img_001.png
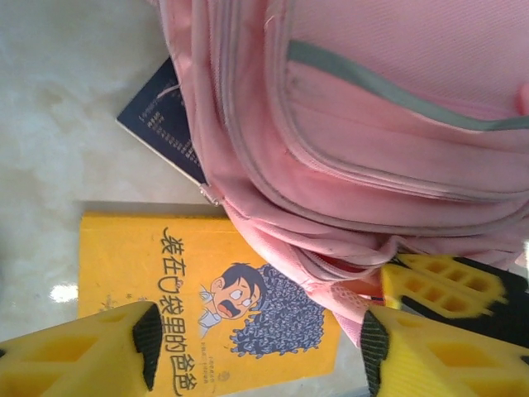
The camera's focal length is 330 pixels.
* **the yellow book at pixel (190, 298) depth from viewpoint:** 9.2 in
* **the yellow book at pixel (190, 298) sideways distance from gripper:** 2.0 in left
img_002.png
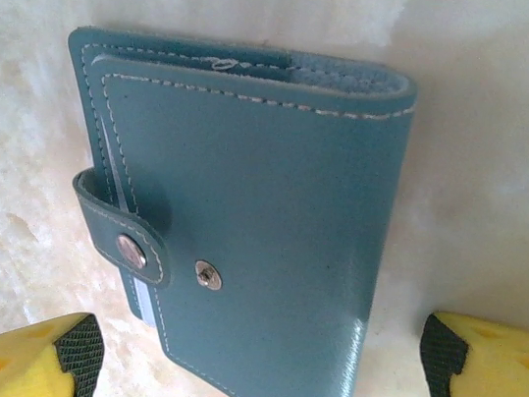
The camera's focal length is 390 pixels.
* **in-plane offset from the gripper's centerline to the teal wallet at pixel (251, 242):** 0.1 in left and 0.9 in up
